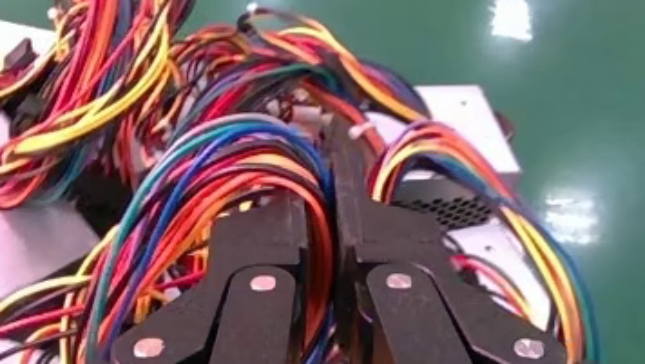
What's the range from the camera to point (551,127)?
roughly 2.13 m

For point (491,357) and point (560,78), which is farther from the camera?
point (560,78)

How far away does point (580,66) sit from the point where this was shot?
roughly 2.30 m

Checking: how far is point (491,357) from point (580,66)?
roughly 2.33 m

